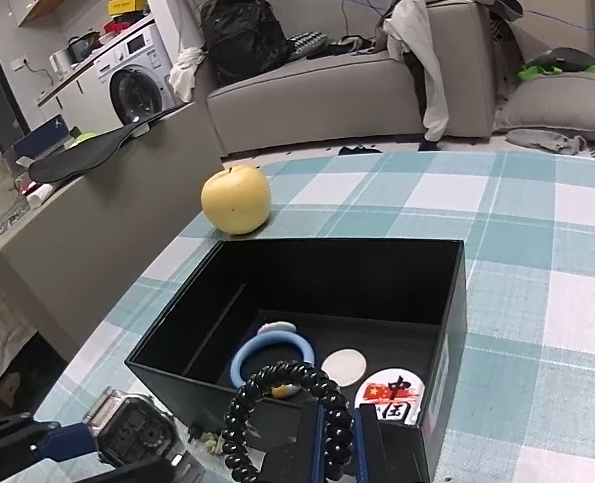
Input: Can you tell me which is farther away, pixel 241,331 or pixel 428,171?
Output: When pixel 241,331 and pixel 428,171 are compared by camera distance, the farther is pixel 428,171.
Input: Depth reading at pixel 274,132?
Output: Pixel 274,132 sits 64.7 inches from the camera.
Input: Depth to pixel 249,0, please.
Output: The camera sees pixel 249,0 at a depth of 59.3 inches.
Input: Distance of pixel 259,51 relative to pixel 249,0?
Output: The vector from pixel 249,0 to pixel 259,51 has a length of 10.3 inches.
